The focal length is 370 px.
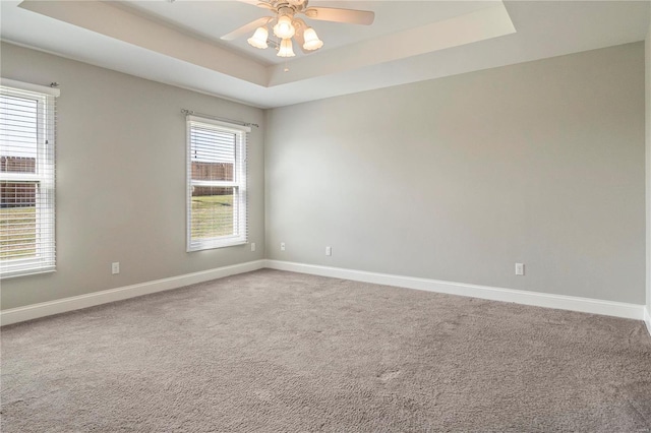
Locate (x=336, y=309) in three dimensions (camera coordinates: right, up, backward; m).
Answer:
(0.11, -0.93, -3.71)

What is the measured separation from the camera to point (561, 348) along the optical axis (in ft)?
8.93

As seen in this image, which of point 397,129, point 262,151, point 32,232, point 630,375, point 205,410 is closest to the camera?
point 205,410

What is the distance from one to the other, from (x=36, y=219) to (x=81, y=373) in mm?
1862

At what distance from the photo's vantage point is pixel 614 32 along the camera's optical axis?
10.1 feet

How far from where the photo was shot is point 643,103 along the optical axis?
3.26 meters

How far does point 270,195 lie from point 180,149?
1.60m

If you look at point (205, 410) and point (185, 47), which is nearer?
point (205, 410)

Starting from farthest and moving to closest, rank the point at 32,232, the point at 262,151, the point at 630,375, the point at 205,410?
the point at 262,151, the point at 32,232, the point at 630,375, the point at 205,410

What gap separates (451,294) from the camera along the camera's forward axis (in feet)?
13.9

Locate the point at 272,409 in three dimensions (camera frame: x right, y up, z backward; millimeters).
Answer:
(-280, -1009, -1946)

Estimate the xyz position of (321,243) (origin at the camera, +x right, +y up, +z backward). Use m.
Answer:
(-0.05, -0.39, -5.32)

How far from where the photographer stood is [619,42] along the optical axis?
328cm

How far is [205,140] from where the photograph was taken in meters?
5.01

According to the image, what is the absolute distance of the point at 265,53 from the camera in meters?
4.21

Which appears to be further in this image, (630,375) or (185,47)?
(185,47)

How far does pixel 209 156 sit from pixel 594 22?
4327mm

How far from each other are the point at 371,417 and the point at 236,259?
390 centimetres

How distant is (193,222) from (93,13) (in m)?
2.52

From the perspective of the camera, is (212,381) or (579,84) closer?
(212,381)

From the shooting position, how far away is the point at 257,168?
576 cm

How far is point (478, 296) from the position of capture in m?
4.09

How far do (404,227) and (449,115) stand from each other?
1.41 metres
